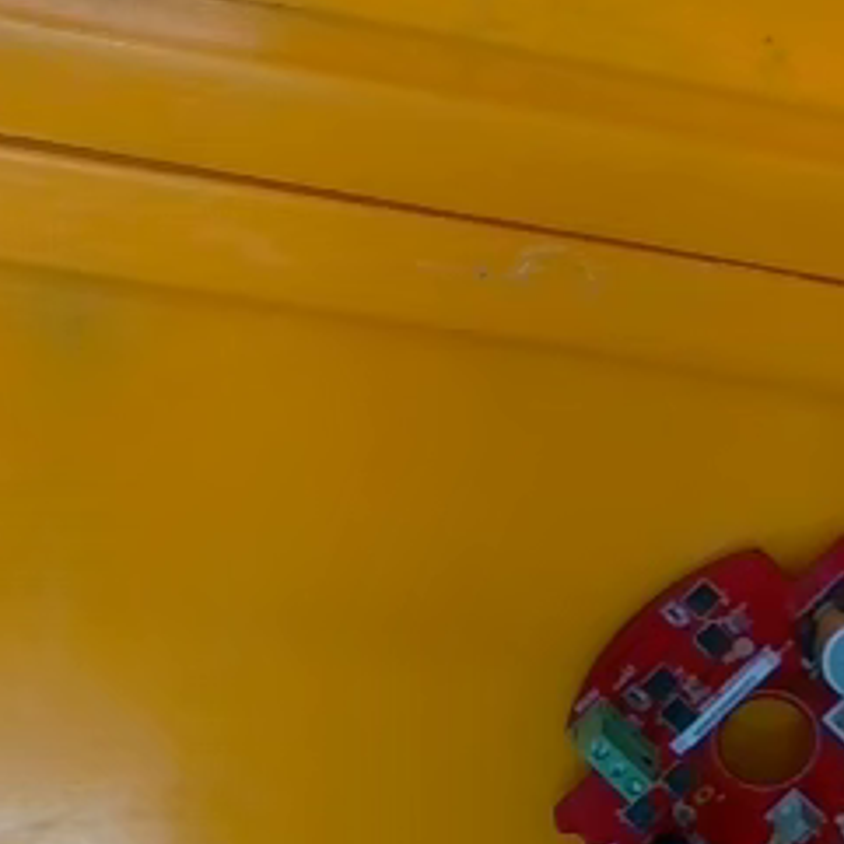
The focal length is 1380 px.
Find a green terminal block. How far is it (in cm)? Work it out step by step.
Pixel: (614, 747)
Edges: (581, 714), (650, 783)
Apparent span = sqrt((650 - 581)^2 + (783 - 714)^2) = 98 px
True span: about 1.9 cm
Distance = focal length * true span / apparent span = 1380 * 1.9 / 98 = 26.8 cm
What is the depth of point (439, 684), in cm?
27.6
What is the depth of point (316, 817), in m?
0.284
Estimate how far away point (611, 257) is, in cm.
18.5
